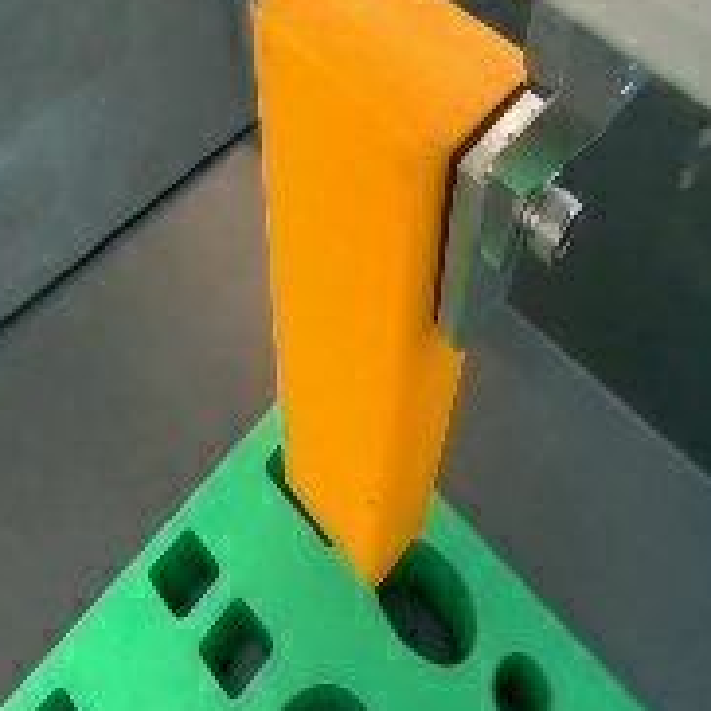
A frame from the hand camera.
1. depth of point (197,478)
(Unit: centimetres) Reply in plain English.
The z-distance from the camera to point (197,478) is 37.3 centimetres.
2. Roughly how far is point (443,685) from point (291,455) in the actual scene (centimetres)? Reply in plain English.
Point (443,685) and point (291,455) are 12.0 centimetres apart.
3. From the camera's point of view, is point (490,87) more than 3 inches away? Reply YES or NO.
YES
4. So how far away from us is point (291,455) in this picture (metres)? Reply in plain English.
Relative to the camera, point (291,455) sits at a depth of 0.218 metres.
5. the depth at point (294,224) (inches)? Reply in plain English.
In this image, the depth of point (294,224) is roughly 5.8 inches.
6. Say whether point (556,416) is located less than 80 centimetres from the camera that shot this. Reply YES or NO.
YES
